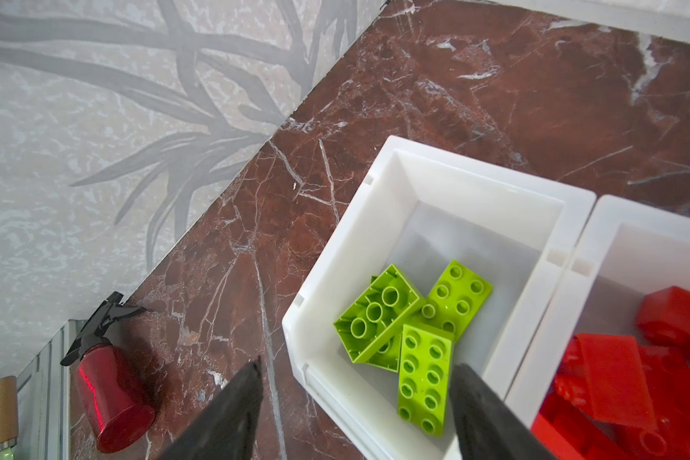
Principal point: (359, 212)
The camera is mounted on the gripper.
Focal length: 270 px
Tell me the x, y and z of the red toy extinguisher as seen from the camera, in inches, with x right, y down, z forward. -10.0, 6.6, 11.3
